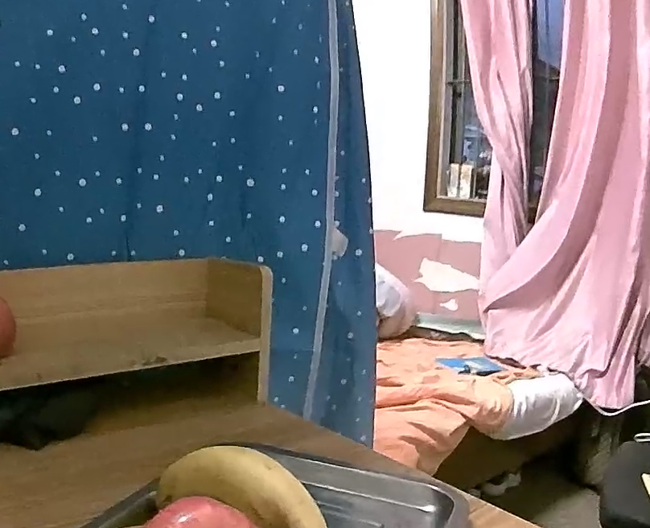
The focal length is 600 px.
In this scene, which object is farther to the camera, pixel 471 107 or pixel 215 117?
pixel 471 107

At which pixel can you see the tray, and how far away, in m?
[400, 522], 0.372 m

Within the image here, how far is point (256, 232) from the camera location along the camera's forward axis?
672 mm

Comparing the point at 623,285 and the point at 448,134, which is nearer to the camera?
the point at 623,285

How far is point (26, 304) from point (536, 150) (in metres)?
2.418

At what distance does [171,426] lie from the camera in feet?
1.674

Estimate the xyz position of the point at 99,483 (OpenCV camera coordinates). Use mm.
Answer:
(-165, 158, 393)

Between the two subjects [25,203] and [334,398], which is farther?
[334,398]

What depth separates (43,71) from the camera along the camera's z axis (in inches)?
19.95

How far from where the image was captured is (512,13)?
2446 mm

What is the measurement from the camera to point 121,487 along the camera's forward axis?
389 mm

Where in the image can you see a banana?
[255,498]

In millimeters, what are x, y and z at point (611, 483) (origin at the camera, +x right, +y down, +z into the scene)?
(647, 440, 1139)

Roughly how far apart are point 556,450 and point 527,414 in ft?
1.592

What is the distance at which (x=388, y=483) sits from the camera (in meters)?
0.407

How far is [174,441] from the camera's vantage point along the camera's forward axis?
1.573ft

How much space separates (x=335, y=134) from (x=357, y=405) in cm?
33.6

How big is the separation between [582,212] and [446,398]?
1.071 meters

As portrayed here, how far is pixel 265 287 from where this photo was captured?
582 mm
